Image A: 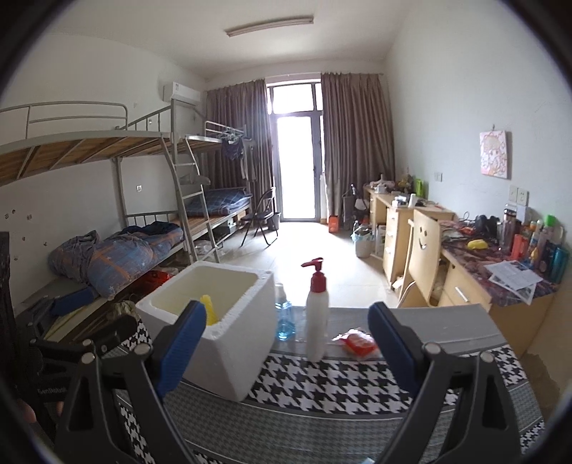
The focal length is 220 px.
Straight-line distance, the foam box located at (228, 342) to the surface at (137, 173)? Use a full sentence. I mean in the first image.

The foam box located at (228, 342) and the surface at (137, 173) are 293.5 cm apart.

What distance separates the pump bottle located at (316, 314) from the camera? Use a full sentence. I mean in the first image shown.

The pump bottle located at (316, 314) sits 32.8 cm from the camera.

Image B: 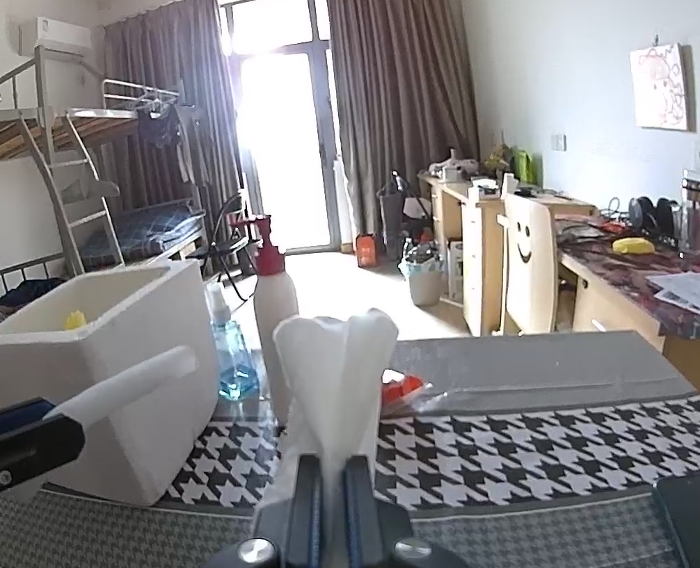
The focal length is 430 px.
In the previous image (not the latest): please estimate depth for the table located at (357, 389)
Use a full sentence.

In camera coordinates, the table located at (357, 389) has a depth of 29.0 cm.

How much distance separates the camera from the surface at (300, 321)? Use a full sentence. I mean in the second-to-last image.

The surface at (300, 321) lies at roughly 47.5 cm from the camera.

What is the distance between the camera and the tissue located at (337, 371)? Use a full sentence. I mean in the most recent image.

The depth of the tissue located at (337, 371) is 13.1 cm.

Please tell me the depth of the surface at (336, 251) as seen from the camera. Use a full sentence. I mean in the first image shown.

The surface at (336, 251) has a depth from the camera of 271.5 cm.

